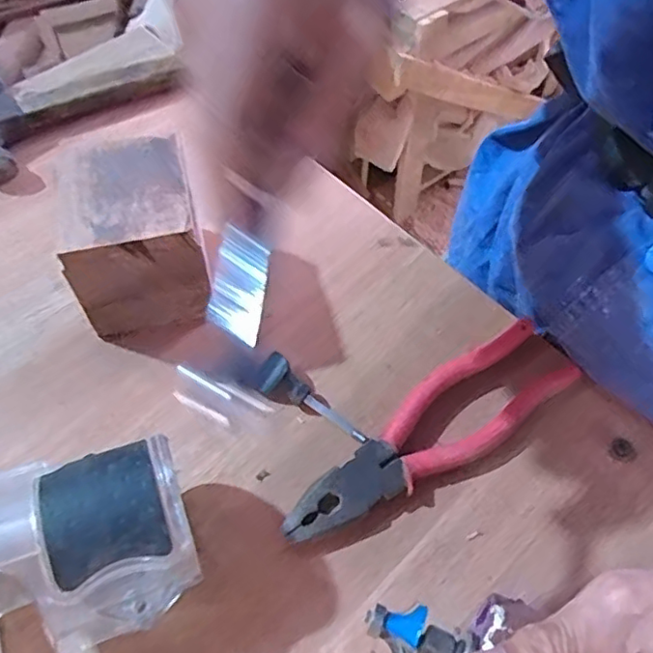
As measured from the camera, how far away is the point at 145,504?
24.8 centimetres

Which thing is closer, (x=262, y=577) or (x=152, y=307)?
(x=262, y=577)

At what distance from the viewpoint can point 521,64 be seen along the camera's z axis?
1.51m

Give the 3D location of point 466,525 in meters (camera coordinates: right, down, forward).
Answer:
(0.075, 0.107, 0.317)

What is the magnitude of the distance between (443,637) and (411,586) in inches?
1.88

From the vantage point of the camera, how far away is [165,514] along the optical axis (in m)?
0.25

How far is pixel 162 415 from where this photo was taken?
34.1 centimetres

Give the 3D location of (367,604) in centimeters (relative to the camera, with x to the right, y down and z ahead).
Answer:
(2.0, 13.8, 29.6)

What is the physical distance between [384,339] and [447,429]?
0.225 feet

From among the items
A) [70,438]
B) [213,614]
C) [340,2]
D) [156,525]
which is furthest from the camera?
[70,438]

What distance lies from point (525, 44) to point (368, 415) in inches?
57.03

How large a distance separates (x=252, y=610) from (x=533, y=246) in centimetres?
24.7

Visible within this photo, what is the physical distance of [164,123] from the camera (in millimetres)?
478

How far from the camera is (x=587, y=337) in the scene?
329 mm

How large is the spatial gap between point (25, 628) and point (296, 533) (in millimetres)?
136

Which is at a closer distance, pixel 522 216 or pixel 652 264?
pixel 652 264

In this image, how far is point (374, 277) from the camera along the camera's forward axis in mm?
402

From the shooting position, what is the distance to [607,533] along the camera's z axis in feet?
1.04

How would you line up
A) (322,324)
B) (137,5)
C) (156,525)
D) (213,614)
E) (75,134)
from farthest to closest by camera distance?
1. (137,5)
2. (75,134)
3. (322,324)
4. (213,614)
5. (156,525)

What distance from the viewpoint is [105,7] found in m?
1.81

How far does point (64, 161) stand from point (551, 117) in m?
0.31

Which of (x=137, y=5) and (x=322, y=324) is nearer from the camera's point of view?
(x=322, y=324)

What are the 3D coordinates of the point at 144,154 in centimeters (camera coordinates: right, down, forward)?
(-10.3, -9.8, 33.7)
